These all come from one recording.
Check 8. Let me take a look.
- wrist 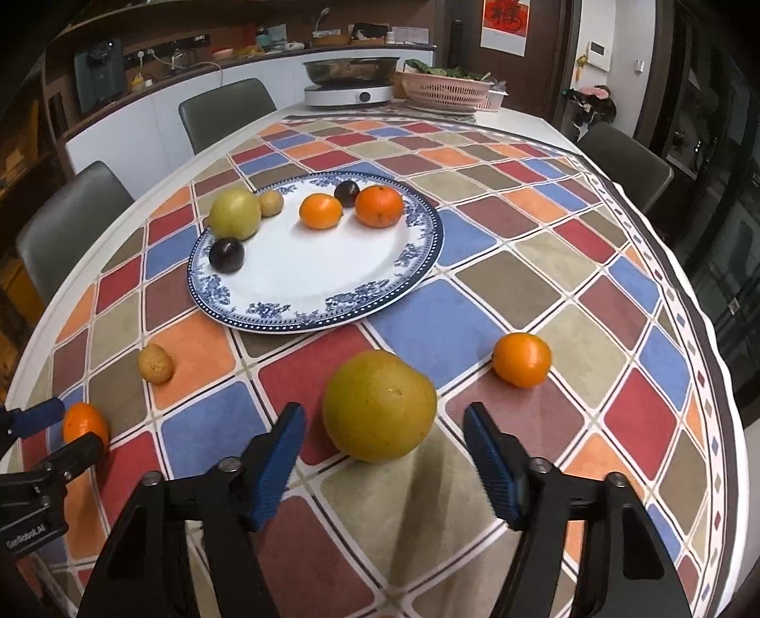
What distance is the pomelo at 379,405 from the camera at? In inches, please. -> The pomelo at 379,405 sits about 4.2 inches away.
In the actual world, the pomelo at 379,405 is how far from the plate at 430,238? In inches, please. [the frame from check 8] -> It comes to 6.0 inches.
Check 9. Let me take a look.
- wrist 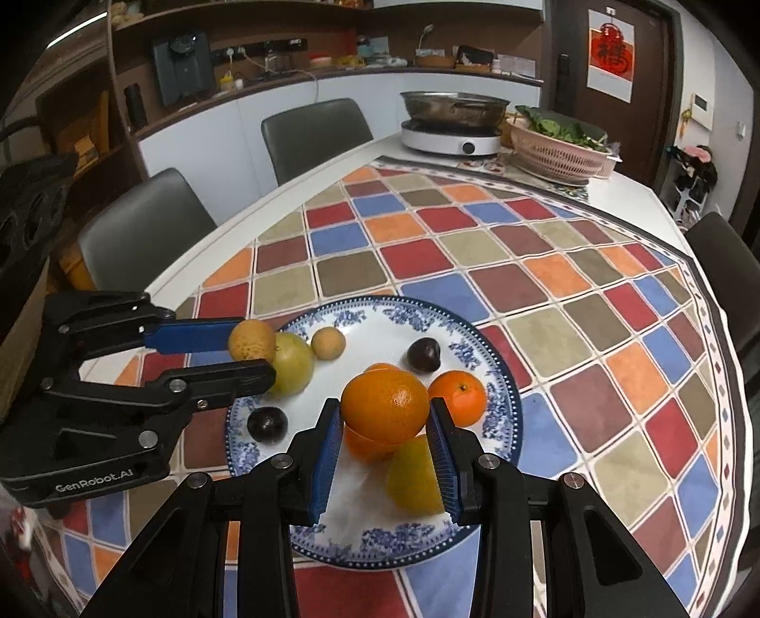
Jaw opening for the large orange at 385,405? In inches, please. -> About 1.4 inches, judging by the image.
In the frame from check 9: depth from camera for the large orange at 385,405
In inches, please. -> The depth is 4.1 inches.
